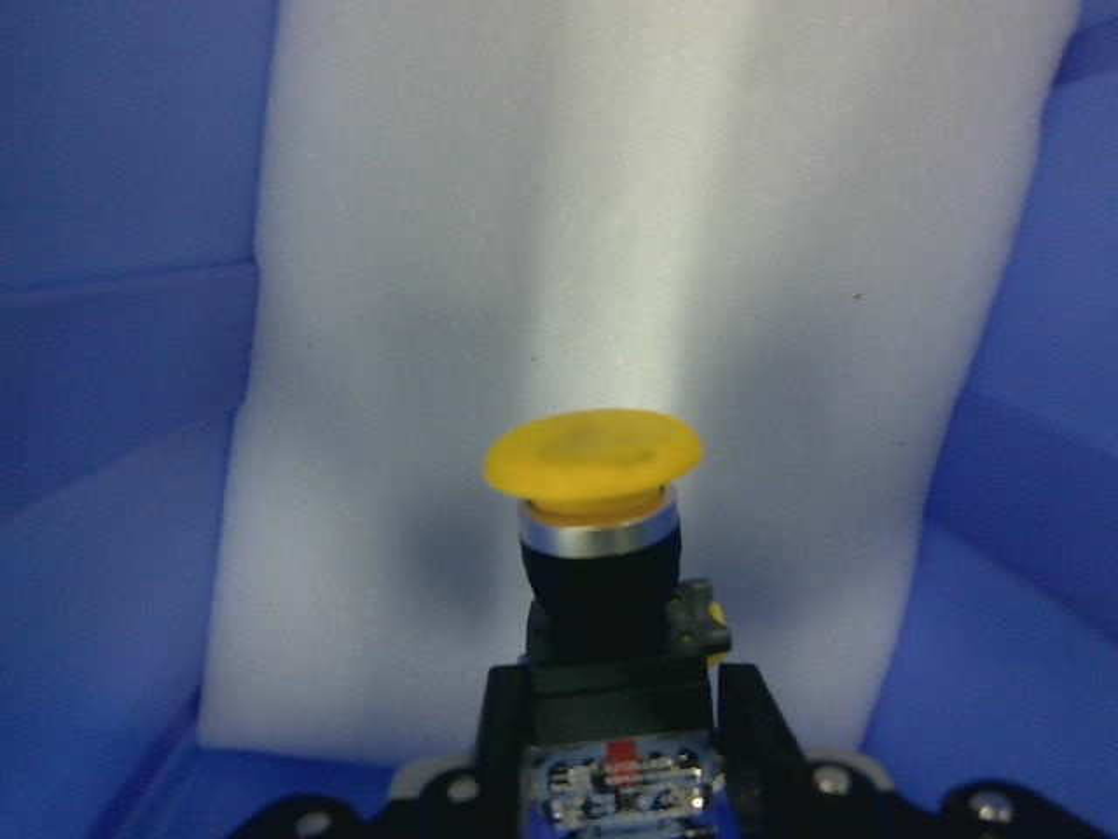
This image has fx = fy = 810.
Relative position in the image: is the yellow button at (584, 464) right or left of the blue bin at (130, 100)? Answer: Right.
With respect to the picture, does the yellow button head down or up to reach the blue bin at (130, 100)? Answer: Up.
